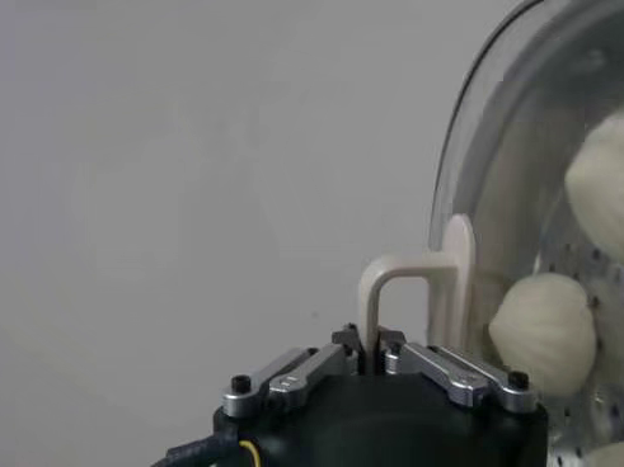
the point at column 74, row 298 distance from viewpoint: 54.1 cm
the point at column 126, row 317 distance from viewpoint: 53.7 cm
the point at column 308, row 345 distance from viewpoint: 53.0 cm
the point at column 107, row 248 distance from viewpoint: 53.7 cm
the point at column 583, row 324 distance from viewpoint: 24.1 cm
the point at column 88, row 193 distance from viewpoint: 53.7 cm
